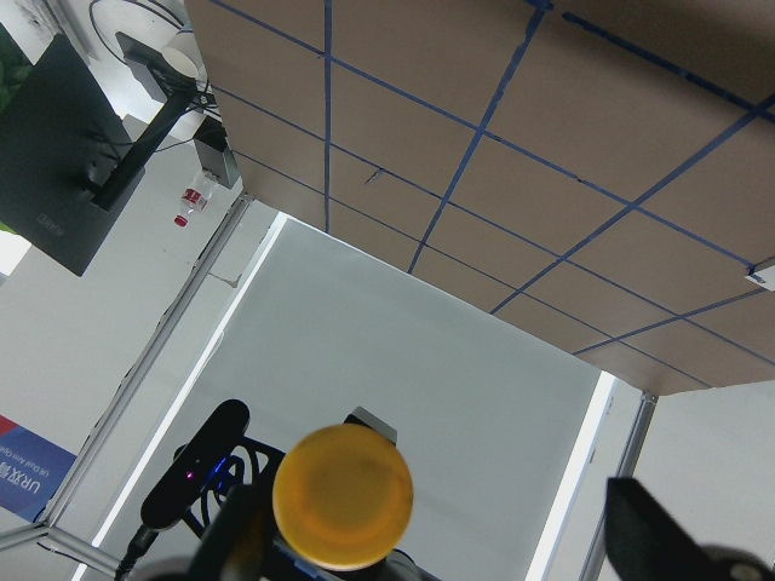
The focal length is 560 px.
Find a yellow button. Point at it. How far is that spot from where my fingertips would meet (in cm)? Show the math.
Where the fingertips would meet: at (432, 497), depth ≈ 16.0 cm
Yellow button: at (343, 493), depth ≈ 15.7 cm
Forward = object depth - fingertip depth = 15.7 - 16.0 = -0.3 cm
Right of the fingertips ≈ -2.5 cm
Down from the fingertips ≈ -0.2 cm
Straight-line distance = sqrt(forward^2 + right^2 + down^2) = sqrt((-0.3)^2 + (-2.5)^2 + (-0.2)^2) = 2.5 cm
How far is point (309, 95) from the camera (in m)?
0.905
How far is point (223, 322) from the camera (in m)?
2.521
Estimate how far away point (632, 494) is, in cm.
13.3
